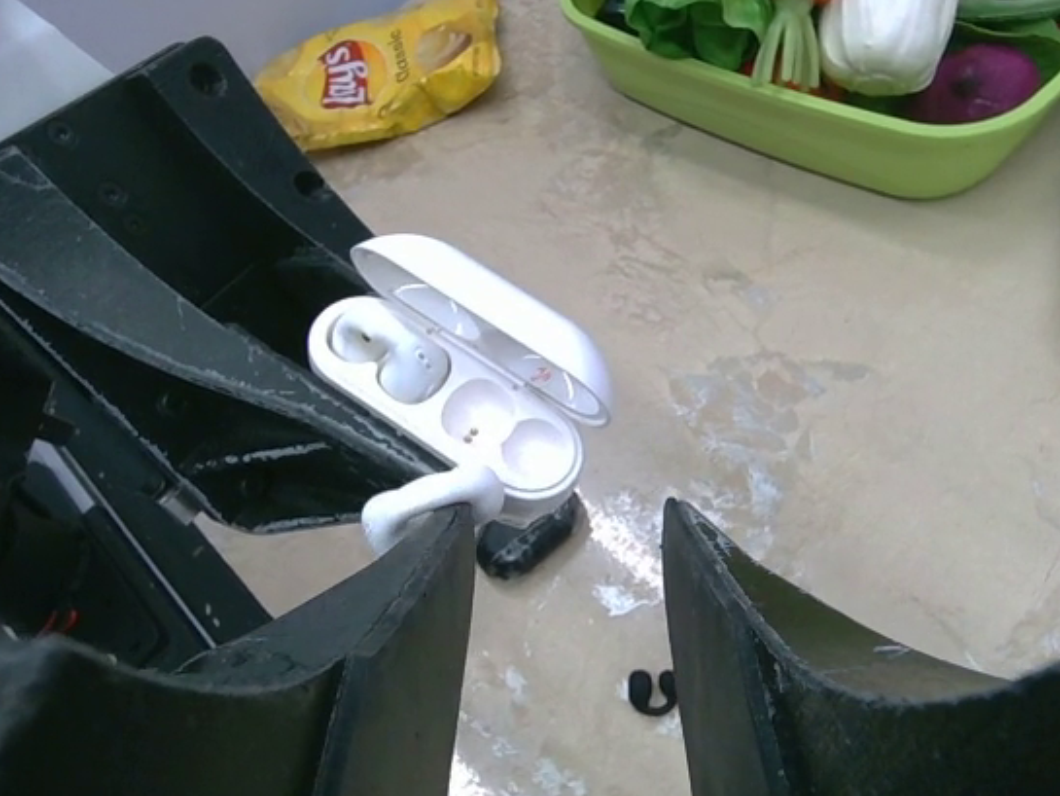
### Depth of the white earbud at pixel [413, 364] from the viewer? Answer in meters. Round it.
0.16 meters, roughly.

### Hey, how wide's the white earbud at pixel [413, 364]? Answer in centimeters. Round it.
It measures about 1 centimeter.

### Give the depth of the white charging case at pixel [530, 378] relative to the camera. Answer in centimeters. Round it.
The depth is 16 centimeters.

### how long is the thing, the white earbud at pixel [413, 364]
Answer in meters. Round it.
Maybe 0.03 meters.

